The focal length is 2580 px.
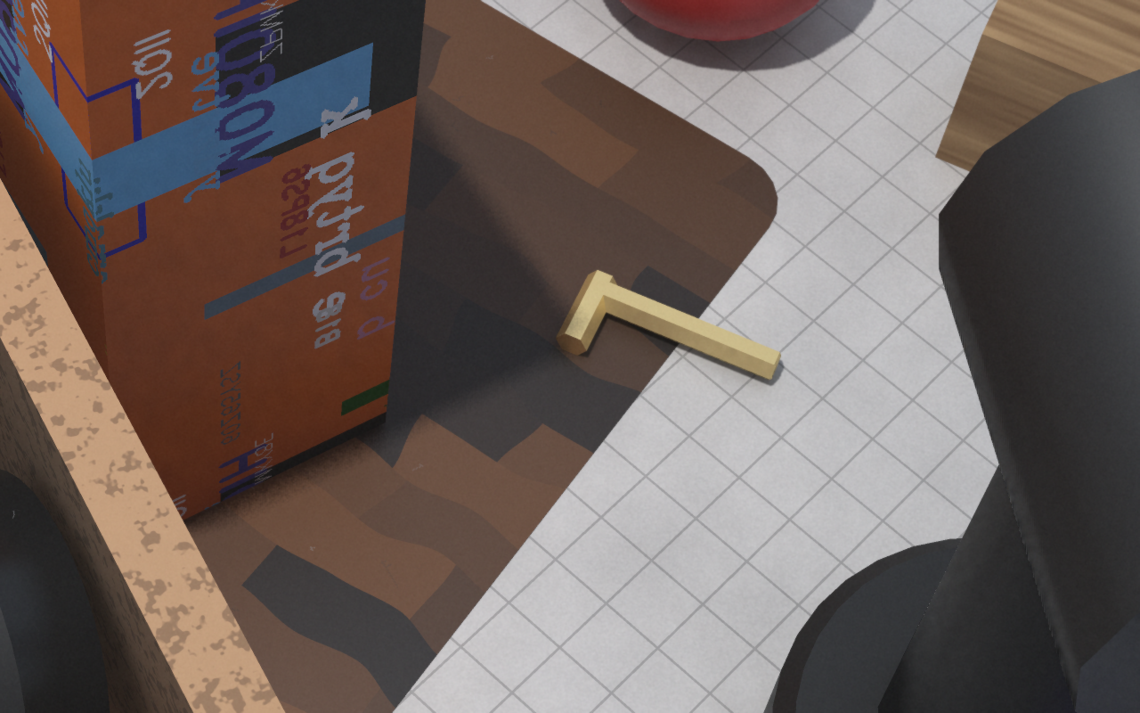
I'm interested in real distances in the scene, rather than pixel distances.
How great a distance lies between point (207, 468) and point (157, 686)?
12.1 centimetres

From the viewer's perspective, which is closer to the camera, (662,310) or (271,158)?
(271,158)

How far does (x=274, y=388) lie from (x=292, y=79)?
0.330 ft

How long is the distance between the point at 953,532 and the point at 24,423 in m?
0.222

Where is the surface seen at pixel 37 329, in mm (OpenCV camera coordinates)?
(-90, -5, 436)

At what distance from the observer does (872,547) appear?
0.570 meters

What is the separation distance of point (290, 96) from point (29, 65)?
45 mm

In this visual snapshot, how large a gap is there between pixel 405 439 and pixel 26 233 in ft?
0.470

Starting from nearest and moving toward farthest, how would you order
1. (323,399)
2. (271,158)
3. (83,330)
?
(271,158) < (83,330) < (323,399)

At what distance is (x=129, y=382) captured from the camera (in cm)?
49.6

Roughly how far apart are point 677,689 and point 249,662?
158mm

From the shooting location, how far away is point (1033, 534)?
38.8 centimetres

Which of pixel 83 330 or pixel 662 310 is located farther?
pixel 662 310

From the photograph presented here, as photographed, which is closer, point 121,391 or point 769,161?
point 121,391

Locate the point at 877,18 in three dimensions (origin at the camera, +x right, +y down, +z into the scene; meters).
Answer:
(0.078, -0.085, 0.652)

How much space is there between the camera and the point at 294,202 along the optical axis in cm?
47.8

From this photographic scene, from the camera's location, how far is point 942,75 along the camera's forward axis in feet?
2.114

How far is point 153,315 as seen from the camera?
1.580 feet

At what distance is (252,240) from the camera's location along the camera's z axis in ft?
1.576

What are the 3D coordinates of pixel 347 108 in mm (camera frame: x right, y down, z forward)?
(-40, -45, 464)

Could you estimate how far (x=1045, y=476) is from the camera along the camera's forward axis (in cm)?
38.2

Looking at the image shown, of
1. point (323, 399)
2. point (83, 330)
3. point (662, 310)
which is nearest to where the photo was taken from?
point (83, 330)

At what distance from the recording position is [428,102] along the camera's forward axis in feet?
2.040
